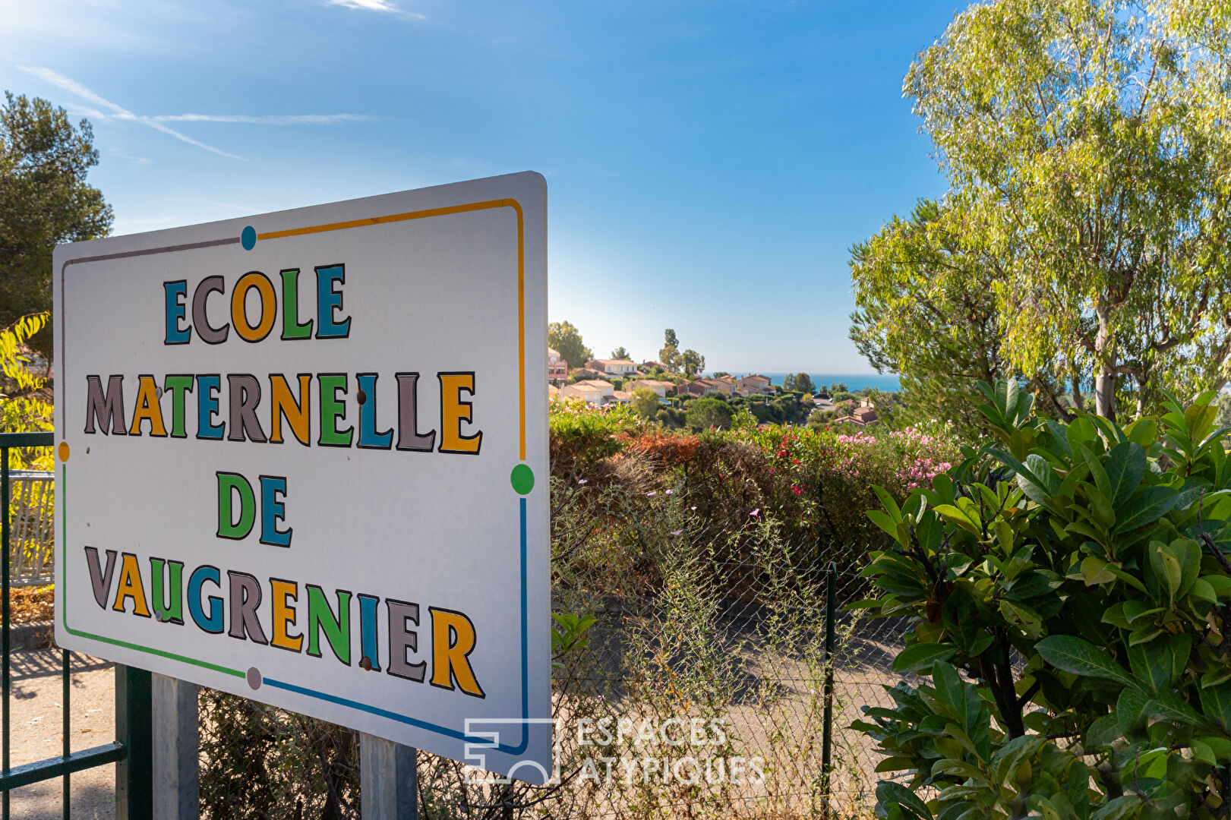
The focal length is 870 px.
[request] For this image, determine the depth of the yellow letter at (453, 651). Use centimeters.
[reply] 128.5 centimeters
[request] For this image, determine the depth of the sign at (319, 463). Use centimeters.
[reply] 141.7 centimeters
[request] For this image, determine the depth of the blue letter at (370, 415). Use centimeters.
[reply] 135.1 centimeters
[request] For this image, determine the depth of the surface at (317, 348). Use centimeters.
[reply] 141.7 centimeters
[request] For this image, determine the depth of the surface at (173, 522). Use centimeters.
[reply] 161.4 centimeters
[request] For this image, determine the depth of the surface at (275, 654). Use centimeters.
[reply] 147.9 centimeters
